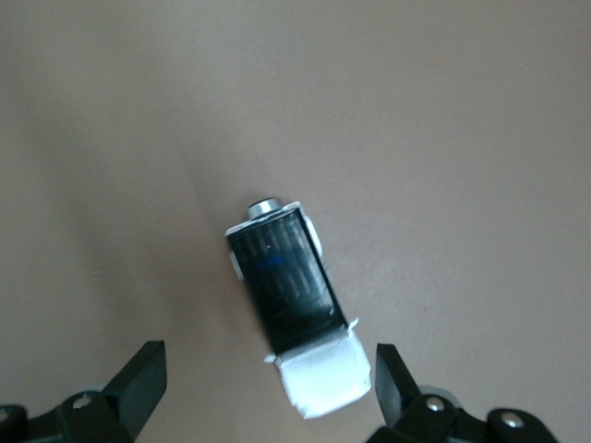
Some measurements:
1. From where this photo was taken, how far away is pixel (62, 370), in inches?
~8.8 inches
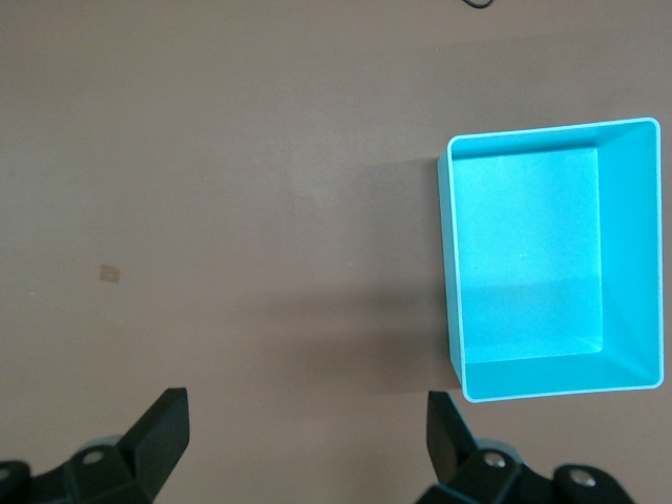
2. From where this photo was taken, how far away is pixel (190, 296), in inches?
~23.3 inches
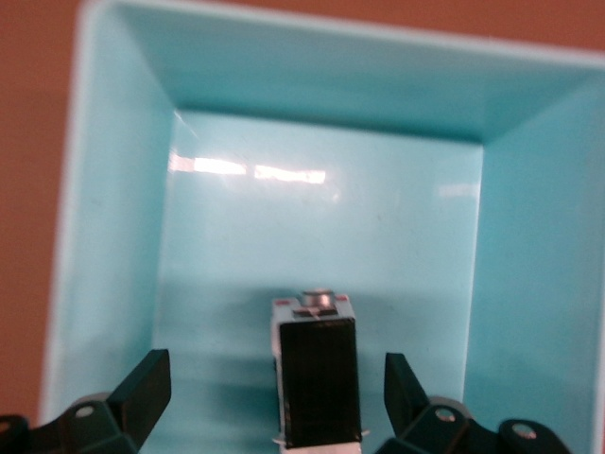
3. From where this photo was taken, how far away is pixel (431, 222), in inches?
~10.2 inches
